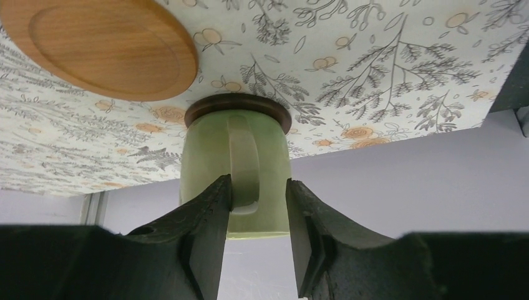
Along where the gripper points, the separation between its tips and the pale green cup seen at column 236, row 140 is 2.9 cm.
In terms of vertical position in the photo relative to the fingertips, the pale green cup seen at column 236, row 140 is further up.
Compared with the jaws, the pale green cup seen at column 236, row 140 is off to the left.
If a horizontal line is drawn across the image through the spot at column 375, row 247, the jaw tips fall above it.
